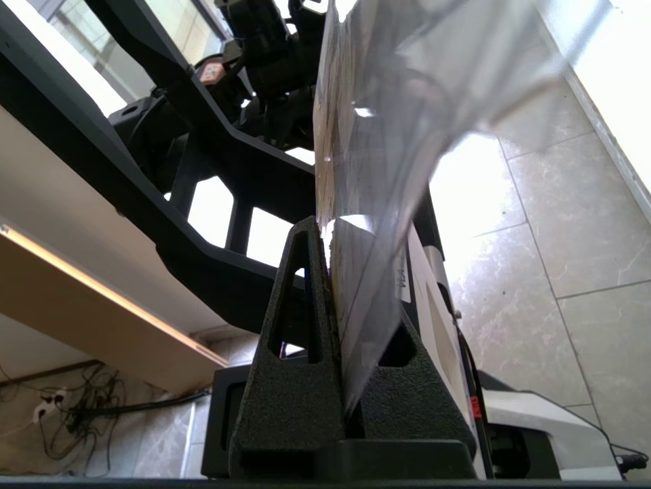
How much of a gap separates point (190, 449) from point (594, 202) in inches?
62.19

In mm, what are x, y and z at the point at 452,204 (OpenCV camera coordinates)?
(475, -155, 1711)

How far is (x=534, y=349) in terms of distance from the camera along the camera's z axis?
1.285 meters

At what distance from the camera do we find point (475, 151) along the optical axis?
177.9 cm

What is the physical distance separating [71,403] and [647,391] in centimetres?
219.1

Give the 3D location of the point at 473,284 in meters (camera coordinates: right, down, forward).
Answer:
(0.479, 0.128, 1.484)

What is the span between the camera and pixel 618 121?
1348 millimetres

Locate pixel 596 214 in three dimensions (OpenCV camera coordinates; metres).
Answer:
(0.826, -0.093, 1.418)

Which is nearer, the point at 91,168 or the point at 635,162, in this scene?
the point at 91,168

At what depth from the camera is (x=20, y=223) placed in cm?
115.0

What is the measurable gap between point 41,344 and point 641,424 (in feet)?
7.124

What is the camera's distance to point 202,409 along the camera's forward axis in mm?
1608

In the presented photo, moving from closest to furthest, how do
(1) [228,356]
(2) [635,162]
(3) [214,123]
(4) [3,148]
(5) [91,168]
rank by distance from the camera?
(5) [91,168] → (3) [214,123] → (4) [3,148] → (2) [635,162] → (1) [228,356]

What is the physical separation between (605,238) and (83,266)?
157.0 centimetres

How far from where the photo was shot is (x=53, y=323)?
50.70 inches

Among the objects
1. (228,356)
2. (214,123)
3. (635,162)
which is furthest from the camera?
(228,356)

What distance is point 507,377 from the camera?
127.2 centimetres

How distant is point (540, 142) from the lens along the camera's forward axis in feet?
5.472

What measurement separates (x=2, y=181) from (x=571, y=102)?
188.2cm

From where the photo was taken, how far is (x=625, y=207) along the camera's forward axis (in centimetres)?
138.6

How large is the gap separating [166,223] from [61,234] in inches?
49.20

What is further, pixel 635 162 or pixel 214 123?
pixel 635 162

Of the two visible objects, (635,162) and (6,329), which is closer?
(635,162)
